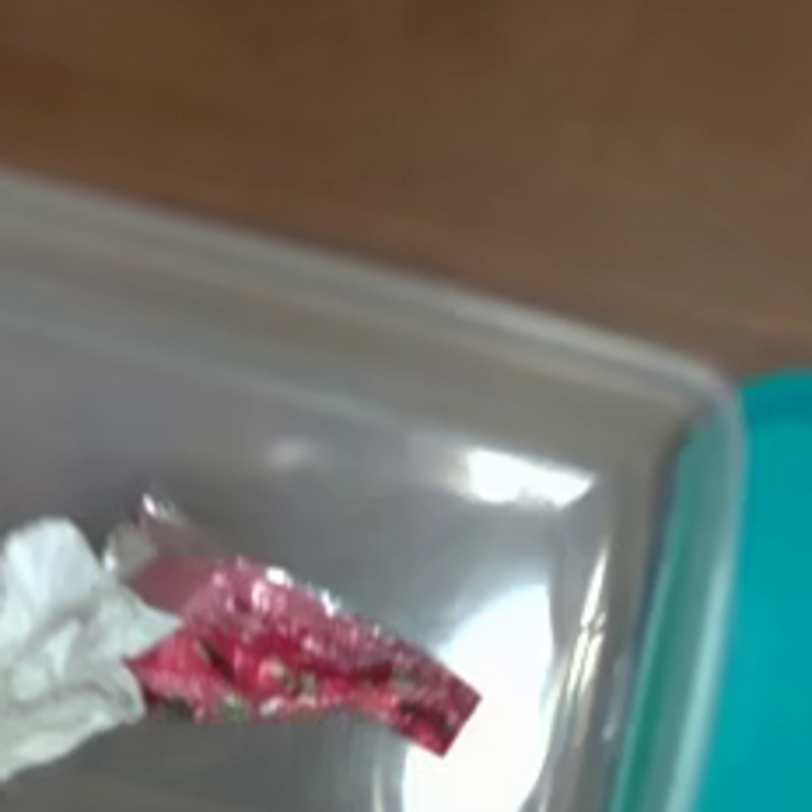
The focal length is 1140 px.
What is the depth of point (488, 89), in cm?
43.1
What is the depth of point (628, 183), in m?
0.43
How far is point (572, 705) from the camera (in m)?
0.40
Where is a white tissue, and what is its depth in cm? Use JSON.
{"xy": [15, 628], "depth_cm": 34.0}
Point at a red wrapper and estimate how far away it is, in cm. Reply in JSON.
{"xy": [271, 656], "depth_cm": 36.0}
